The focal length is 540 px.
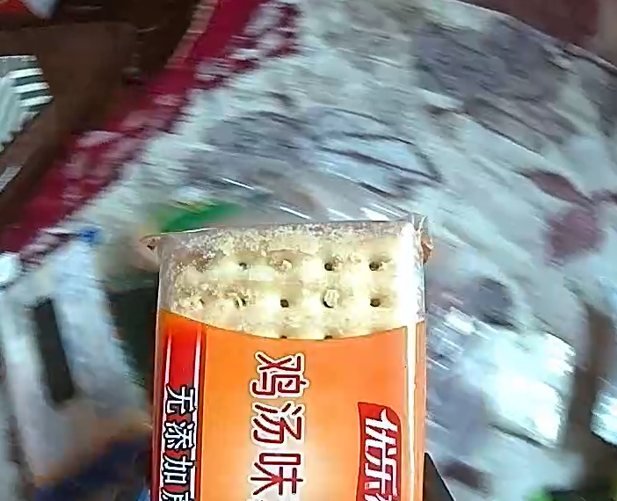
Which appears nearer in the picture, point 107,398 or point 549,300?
point 107,398

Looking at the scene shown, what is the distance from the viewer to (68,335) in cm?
20.7

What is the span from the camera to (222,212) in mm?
238

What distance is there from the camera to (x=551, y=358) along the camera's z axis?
0.22 meters

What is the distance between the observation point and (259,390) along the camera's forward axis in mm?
100

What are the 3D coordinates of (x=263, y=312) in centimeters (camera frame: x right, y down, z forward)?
(-0.9, 1.2, 10.6)

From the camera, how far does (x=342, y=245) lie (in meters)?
0.11

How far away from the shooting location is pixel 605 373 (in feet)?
0.68

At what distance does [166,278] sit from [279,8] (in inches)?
14.10

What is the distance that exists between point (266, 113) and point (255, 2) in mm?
146

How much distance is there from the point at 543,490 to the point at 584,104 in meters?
0.27

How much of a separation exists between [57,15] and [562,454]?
83.9cm

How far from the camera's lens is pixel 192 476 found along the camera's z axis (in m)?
0.09

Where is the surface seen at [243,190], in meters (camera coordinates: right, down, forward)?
(-0.033, -0.030, 0.269)

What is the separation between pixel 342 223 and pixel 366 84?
10.07 inches

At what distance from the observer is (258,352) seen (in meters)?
0.10

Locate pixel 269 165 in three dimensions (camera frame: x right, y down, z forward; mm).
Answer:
(-20, -45, 284)

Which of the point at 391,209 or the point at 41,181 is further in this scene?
the point at 41,181

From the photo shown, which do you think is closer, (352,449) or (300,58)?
(352,449)

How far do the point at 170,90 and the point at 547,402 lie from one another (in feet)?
1.03

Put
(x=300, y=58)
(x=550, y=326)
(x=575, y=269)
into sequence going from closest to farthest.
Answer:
(x=550, y=326) < (x=575, y=269) < (x=300, y=58)

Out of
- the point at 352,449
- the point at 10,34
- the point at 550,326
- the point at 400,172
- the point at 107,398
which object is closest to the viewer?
the point at 352,449

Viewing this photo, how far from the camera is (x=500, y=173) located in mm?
299
